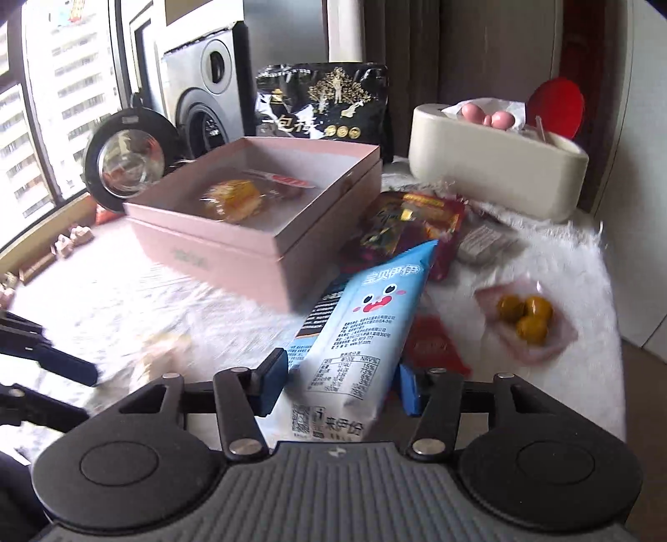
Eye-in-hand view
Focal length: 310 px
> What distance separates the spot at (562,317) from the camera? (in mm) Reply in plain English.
Its depth is about 213mm.
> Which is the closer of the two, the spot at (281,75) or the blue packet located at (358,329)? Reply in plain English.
The blue packet located at (358,329) is in front.
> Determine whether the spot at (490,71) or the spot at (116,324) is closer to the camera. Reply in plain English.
The spot at (116,324) is closer.
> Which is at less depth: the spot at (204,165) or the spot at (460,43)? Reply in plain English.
The spot at (204,165) is closest.
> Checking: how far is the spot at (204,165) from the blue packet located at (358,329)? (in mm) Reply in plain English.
About 308mm, straight-line.
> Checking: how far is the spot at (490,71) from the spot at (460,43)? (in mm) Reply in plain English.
Close to 102mm.
